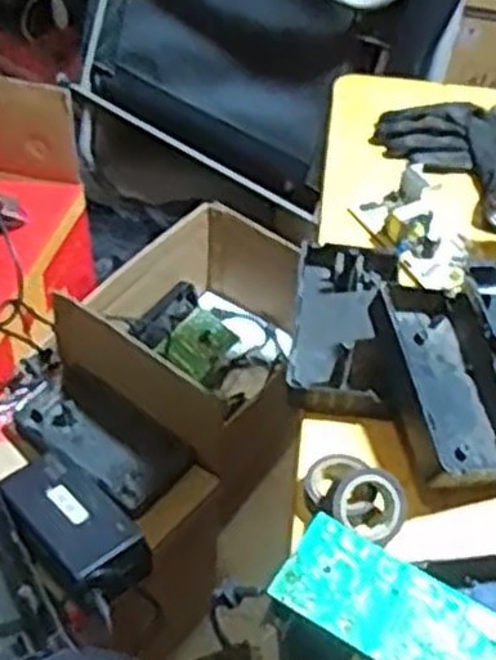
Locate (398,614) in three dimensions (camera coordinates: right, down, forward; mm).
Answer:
(82, 154, 485)

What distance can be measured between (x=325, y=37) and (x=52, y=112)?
0.365m

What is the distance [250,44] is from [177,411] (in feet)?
1.827

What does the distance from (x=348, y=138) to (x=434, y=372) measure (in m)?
0.293

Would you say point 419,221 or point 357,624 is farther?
point 419,221

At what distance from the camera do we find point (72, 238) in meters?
1.212

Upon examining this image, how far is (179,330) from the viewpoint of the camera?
1.297 meters

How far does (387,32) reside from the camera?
1.098 meters

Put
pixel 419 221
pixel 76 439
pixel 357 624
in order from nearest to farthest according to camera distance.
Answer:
pixel 357 624, pixel 419 221, pixel 76 439

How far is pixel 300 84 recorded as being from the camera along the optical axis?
1295 mm

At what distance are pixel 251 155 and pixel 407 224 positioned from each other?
0.741 m

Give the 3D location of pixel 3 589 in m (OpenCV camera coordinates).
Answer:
(-0.215, 0.231, 0.825)

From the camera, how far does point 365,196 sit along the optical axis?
0.804m

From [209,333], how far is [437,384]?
68.9 cm

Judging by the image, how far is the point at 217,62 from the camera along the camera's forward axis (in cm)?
134.9

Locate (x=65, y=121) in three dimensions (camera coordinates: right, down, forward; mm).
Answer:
(-224, -259, 1147)

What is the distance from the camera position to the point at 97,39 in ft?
4.513

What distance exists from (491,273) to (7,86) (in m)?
0.702

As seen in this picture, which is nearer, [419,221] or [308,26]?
[419,221]

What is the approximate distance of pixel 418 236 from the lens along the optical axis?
74.1 cm

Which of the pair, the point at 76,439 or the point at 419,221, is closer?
the point at 419,221

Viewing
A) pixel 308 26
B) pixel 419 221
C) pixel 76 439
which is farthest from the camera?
pixel 308 26

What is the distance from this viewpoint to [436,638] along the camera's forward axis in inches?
18.80
